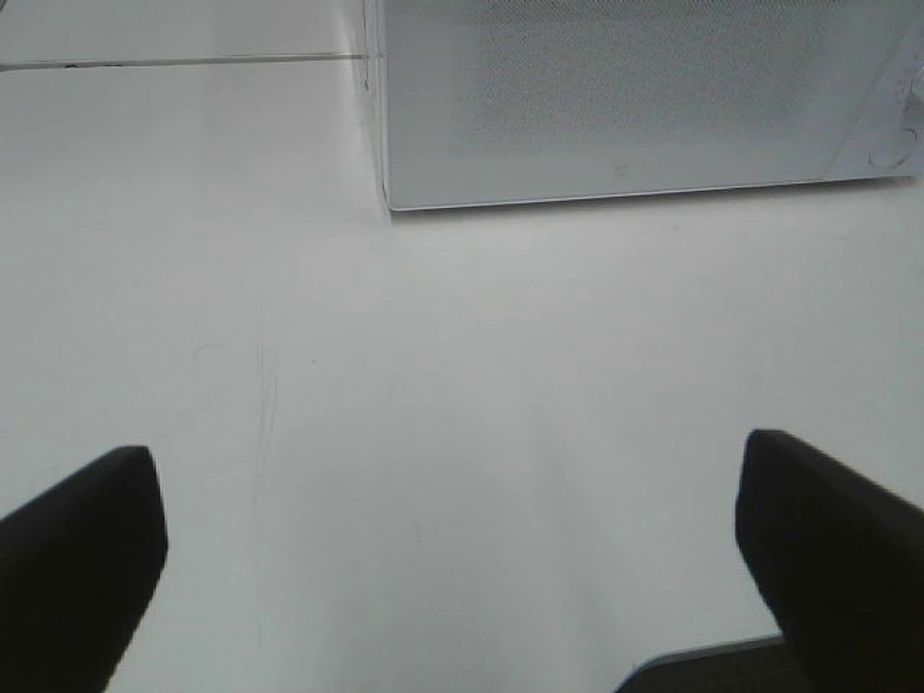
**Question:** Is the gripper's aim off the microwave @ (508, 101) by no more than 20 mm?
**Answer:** no

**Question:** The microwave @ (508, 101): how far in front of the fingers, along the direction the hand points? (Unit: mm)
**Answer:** ~378 mm

